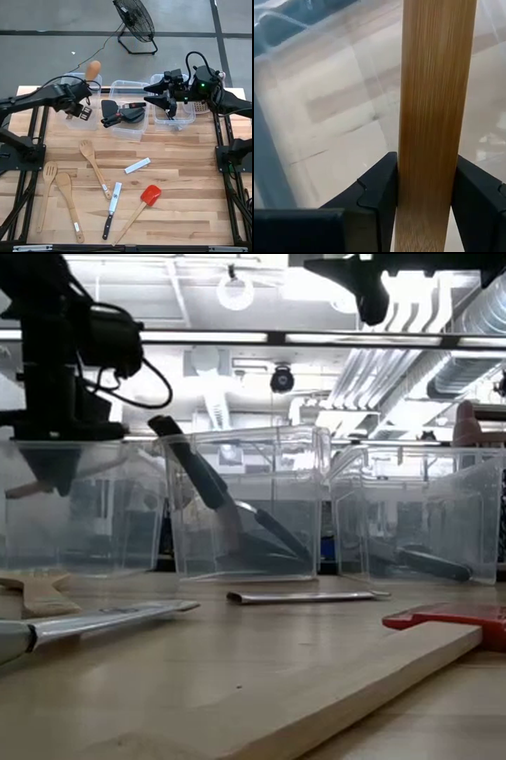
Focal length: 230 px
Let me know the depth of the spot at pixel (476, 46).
192 mm.
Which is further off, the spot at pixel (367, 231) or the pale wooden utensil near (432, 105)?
The pale wooden utensil near (432, 105).
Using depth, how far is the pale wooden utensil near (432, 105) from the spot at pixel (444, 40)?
20 mm.
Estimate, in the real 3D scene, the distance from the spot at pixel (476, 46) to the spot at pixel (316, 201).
219 mm.
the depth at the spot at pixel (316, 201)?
244 mm.
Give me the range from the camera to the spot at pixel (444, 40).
68 mm.
